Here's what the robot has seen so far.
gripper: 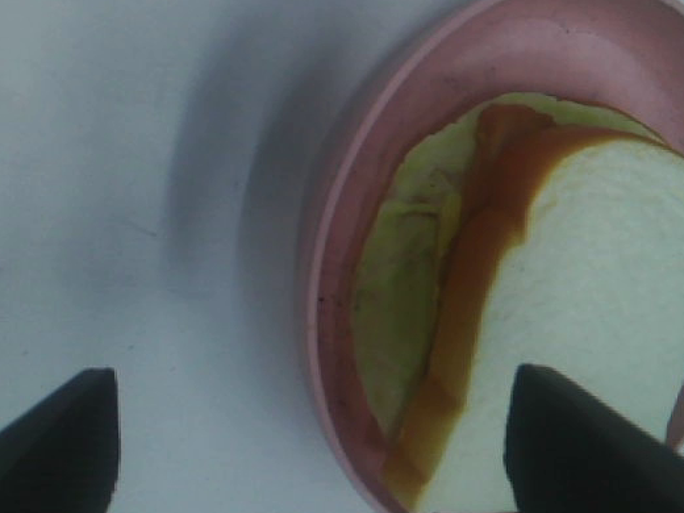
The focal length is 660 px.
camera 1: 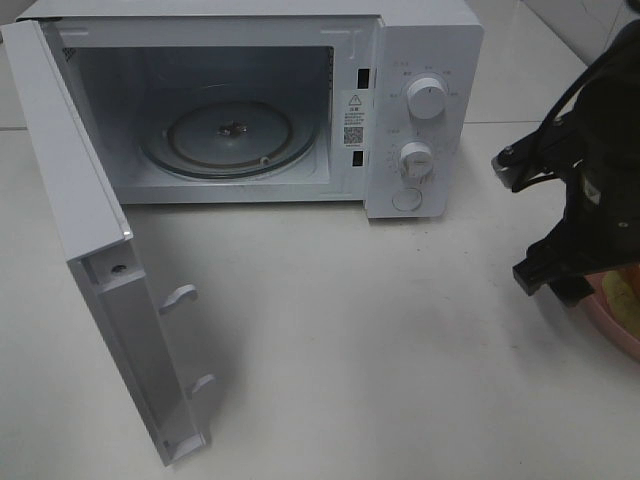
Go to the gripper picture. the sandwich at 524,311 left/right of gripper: Right
